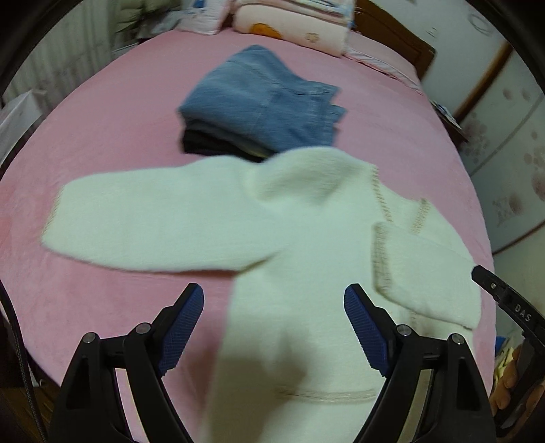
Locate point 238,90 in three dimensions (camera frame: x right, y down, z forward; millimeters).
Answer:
(-56, -237, 295)

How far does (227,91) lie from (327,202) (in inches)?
9.40

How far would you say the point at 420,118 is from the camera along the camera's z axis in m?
0.673

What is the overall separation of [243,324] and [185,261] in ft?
0.318

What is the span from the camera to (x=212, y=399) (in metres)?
0.169

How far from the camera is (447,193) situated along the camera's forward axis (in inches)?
17.54

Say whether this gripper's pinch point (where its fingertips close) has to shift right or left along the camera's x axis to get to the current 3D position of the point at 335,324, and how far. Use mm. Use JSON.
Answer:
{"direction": "right", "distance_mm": 79}

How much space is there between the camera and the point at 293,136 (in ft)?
0.993

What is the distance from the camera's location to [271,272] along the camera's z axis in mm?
237

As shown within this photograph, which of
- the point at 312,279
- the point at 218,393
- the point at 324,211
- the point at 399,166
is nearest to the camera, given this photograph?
the point at 218,393

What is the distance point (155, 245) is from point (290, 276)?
0.551 feet

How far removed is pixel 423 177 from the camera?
1.448ft

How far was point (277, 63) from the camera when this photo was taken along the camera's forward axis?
14.13 inches

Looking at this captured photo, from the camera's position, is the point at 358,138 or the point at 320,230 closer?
the point at 320,230

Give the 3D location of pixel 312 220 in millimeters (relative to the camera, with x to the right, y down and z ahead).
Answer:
(54, -14, 278)

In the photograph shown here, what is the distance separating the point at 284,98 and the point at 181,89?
0.273 m

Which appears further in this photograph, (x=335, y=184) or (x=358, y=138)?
(x=358, y=138)

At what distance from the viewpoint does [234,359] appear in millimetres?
196

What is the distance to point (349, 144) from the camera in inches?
16.18

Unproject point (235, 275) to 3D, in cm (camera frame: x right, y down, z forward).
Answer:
(-4.2, 5.3, 24.2)

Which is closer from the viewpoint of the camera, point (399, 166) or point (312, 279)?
point (312, 279)

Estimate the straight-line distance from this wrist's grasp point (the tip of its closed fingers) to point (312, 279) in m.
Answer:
0.128

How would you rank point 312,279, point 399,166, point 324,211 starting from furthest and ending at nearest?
point 399,166 > point 324,211 > point 312,279

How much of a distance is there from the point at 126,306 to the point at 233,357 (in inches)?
5.54

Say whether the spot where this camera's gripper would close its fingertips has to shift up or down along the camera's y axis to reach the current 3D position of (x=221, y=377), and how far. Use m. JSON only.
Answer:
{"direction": "down", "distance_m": 0.124}

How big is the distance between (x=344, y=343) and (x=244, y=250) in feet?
0.558

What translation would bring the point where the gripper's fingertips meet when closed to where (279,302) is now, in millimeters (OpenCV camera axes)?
(9, 47, 99)
